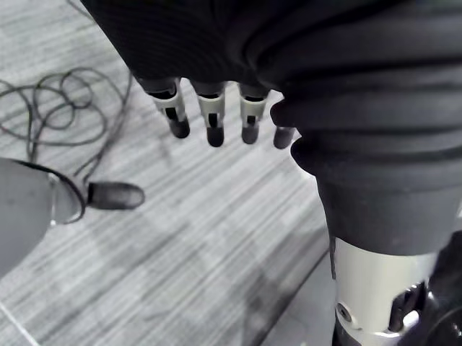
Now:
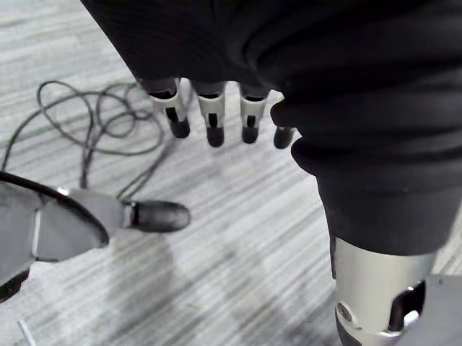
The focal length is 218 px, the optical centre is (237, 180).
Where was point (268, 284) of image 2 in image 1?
[222, 245]
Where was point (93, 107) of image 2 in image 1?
[30, 100]
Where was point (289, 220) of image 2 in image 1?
[237, 189]
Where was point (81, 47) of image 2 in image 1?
[9, 39]
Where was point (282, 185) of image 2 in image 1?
[229, 159]
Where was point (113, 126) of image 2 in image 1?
[53, 118]
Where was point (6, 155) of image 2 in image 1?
out of view
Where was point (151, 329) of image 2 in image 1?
[120, 294]
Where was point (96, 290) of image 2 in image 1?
[63, 269]
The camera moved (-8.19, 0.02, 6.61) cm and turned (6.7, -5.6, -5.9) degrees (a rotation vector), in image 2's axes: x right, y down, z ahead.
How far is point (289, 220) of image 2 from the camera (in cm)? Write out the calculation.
Match in image 1: (237, 189)
Lens distortion: small
Corrected for the turn = (237, 189) rotated by (-6.7, 5.6, 5.9) degrees = (256, 216)
Disparity in x = 256 - 289 = -33 px
Pixels from centre = 256 - 237 = 19 px
Depth = (focal length * move right - pixels from centre * move ahead) / disparity = (218 * (-8.19) - 19 * 6.61) / (-33) = (-1785.42 - 125.59) / (-33) = -1911.01 / (-33) = 57.9 cm
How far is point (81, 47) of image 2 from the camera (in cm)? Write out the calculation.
Match in image 1: (9, 39)
Lens distortion: too large to triangulate
Estimated depth ≈ 55.6 cm
